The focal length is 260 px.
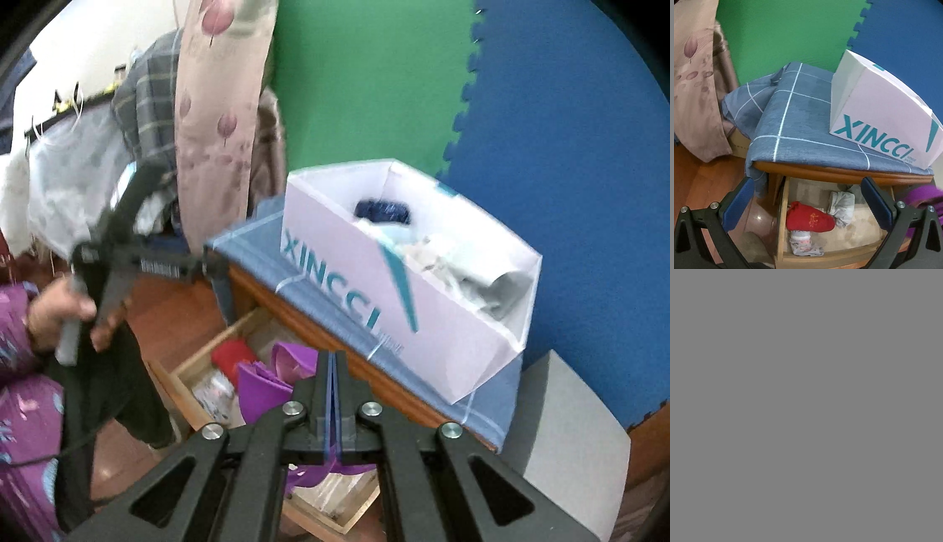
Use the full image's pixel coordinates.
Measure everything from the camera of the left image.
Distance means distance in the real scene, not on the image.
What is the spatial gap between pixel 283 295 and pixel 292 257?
6.4 centimetres

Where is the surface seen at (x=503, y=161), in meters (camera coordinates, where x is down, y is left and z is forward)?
(-0.251, -0.343, 0.376)

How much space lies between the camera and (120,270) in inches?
6.18

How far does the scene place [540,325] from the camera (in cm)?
45.6

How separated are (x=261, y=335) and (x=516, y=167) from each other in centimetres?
61.5

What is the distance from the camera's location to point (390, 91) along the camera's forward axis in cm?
45.6

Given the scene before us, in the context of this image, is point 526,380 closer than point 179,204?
Yes

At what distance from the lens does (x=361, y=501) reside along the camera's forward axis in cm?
27.4

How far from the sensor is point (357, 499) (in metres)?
0.291

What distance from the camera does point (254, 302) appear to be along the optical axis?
453mm

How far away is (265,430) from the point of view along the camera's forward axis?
0.065 metres

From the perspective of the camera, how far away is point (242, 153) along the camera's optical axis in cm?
63.8

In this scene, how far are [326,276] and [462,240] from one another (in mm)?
234

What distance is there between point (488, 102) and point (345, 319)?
0.489 meters

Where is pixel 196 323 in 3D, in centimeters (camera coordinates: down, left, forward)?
(11.8, 44.9, 77.0)

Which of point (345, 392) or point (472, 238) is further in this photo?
point (472, 238)

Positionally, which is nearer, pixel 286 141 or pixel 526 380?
pixel 526 380
